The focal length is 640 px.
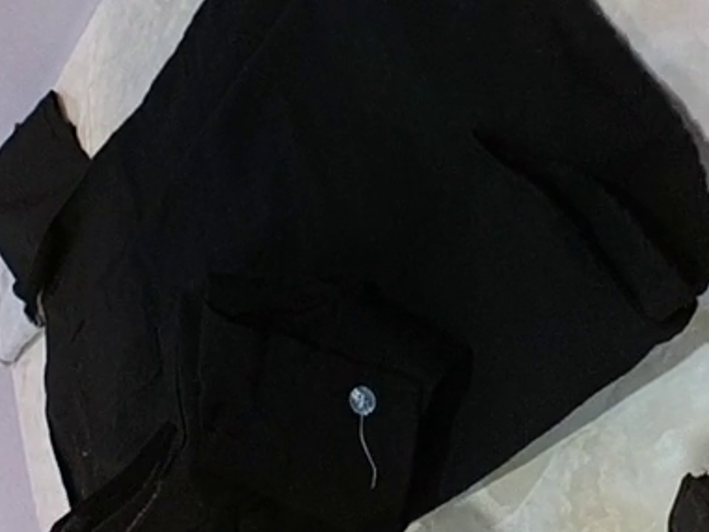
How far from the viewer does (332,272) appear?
0.980 feet

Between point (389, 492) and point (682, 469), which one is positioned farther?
point (389, 492)

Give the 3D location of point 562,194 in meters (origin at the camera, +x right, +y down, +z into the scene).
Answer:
(0.070, -0.023, 0.204)

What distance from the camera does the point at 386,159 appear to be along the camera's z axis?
10.77 inches

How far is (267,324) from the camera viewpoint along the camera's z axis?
27.8 cm

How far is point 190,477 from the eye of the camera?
27.5cm

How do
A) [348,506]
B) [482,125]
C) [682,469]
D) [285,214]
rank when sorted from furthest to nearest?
[285,214]
[348,506]
[482,125]
[682,469]

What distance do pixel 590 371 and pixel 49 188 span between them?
559 mm

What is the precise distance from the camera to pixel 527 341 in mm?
219

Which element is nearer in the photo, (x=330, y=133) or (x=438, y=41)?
(x=438, y=41)

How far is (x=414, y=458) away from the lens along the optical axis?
0.242 meters

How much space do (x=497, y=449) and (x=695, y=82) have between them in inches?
5.79

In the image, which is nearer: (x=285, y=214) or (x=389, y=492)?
(x=389, y=492)

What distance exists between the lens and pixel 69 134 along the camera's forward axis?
606 millimetres

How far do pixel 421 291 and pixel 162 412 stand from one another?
253mm

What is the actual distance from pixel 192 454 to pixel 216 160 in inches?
7.03

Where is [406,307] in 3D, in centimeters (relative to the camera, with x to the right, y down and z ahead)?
(2.2, 1.7, 26.4)

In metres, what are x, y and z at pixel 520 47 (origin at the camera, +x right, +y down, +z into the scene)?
(0.061, -0.081, 0.221)

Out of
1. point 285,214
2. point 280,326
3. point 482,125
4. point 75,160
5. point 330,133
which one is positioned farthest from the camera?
point 75,160

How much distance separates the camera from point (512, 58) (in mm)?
224

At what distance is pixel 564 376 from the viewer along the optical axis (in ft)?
0.653

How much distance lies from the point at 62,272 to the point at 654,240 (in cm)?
58.2

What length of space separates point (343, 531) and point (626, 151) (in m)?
0.217
